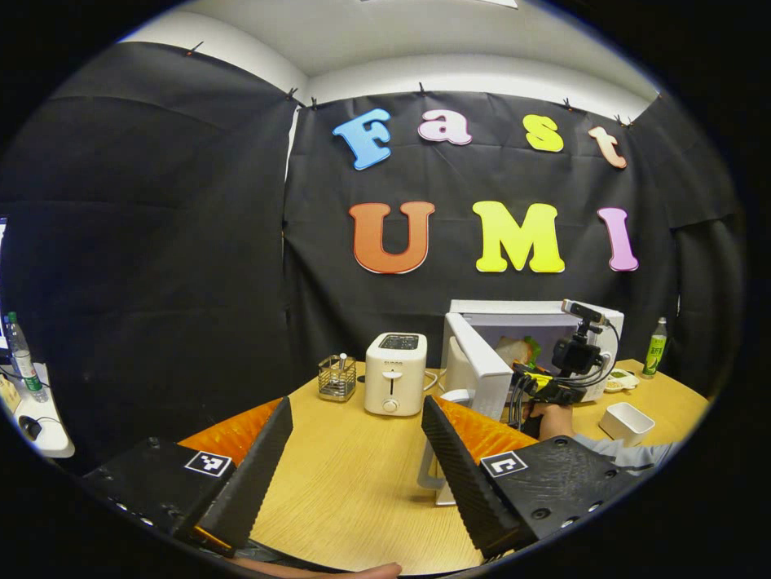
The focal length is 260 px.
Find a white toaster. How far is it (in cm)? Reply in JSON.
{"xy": [395, 355], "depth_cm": 47.8}
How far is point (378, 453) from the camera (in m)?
0.360
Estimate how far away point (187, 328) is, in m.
0.708
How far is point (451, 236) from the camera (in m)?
0.897
